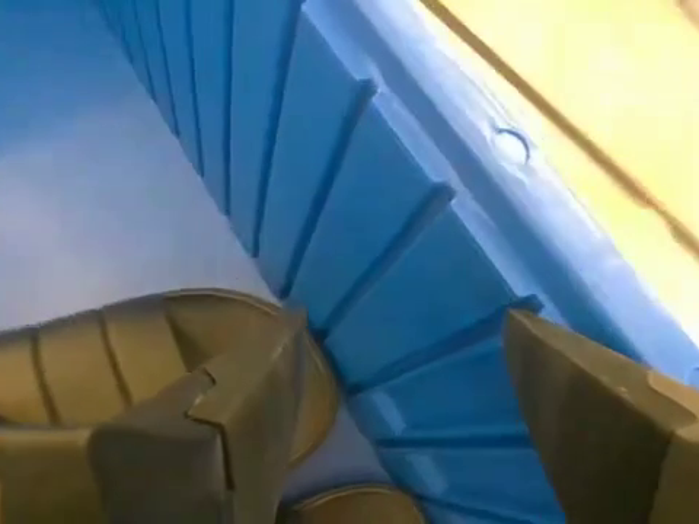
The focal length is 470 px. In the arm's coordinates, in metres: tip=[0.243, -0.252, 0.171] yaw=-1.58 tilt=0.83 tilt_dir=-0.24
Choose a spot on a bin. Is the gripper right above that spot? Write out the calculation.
Bin: pixel (474, 227)
Going straight down, the gripper lands at: (298, 422)
Error right in the picture ≈ 0.016 m
Error up in the picture ≈ 0.026 m
Picture right, in the arm's axes = (cos(yaw), sin(yaw)) = (cos(-1.58), sin(-1.58)) = (-0.009, -1.000)
Picture up, in the arm's axes = (-sin(yaw), cos(yaw)) = (1.000, -0.009)
Move = error right × picture right + error up × picture up = 0.016 × (-0.009, -1.000) + 0.026 × (1.000, -0.009) = (0.026, -0.016) m
Goal = tip + move = (0.243, -0.252) + (0.026, -0.016) = (0.269, -0.268) m
Distance to move = √(0.026² + (-0.016)²) = 0.031 m
Lined up (within 0.02 m)? 0.031 ≥ 0.02, so no
